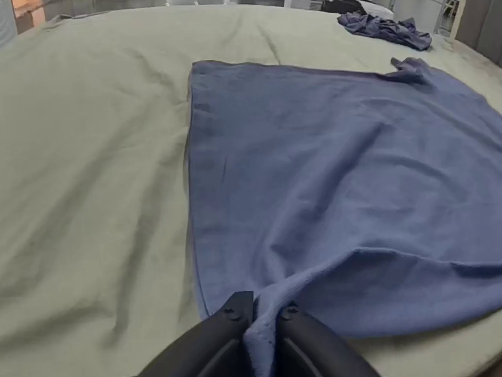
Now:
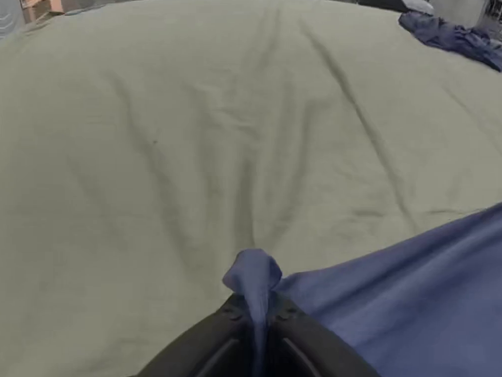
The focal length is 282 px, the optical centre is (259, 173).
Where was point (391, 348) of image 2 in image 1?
[277, 136]
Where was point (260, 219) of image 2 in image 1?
[217, 99]
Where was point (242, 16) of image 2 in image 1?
[214, 20]
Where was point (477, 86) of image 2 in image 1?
[386, 57]
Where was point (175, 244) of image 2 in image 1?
[176, 107]
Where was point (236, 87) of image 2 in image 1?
[208, 56]
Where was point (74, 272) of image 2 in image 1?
[124, 119]
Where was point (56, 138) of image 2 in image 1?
[101, 79]
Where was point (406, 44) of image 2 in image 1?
[335, 34]
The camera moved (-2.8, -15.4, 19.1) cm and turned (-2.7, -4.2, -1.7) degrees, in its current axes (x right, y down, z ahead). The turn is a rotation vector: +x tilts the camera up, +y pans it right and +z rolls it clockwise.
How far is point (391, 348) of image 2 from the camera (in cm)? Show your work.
In image 1: (277, 136)
Lens distortion: too large to triangulate
Depth ≈ 12.7 cm
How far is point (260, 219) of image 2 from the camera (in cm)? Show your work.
In image 1: (217, 99)
Lens distortion: small
Without the rotation = (217, 99) rotated by (2.7, 4.2, 1.7) degrees = (240, 84)
Parallax in y = 84 − 219 = -135 px
Pixels from centre = 84 − 173 = -89 px
Depth = (focal length × move down − pixels from centre × move ahead) ÷ parallax = (282 × (-15.4) − (-89) × 19.1) ÷ (-135) = (-4342.8 − (-1699.9)) ÷ (-135) = -2642.9 ÷ (-135) = 19.6 cm
